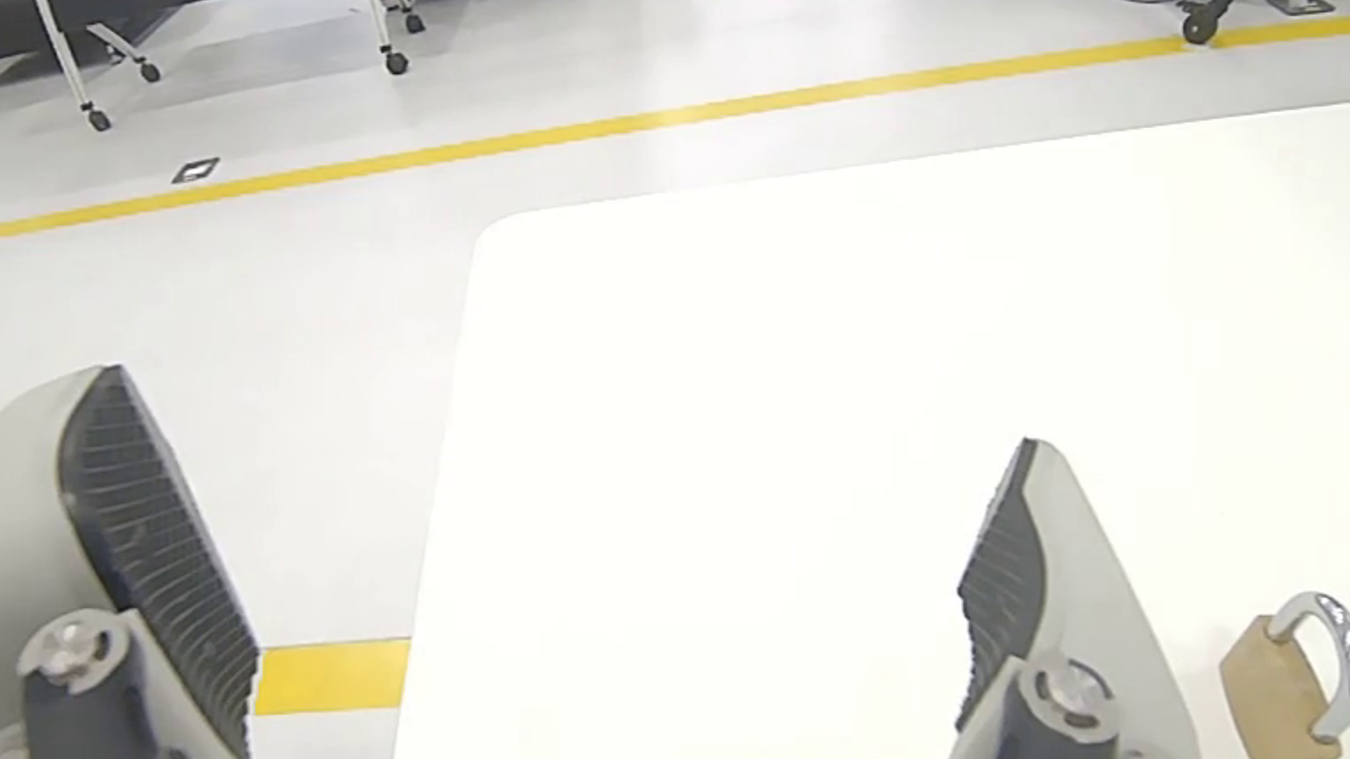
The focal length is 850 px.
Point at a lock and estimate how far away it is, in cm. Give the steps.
Location: (1290, 708)
Opposite edges: (1261, 616), (1338, 756)
Size in pixels = √((1338 − 1261)² + (756 − 616)²) = 160 px
Physical size ≈ 4.1 cm
Distance from the camera = focal length × physical size / size in pixels = 850 × 4.1 / 160 = 21.8 cm
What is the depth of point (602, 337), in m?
0.435
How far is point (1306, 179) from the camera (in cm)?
43.3
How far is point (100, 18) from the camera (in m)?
2.821
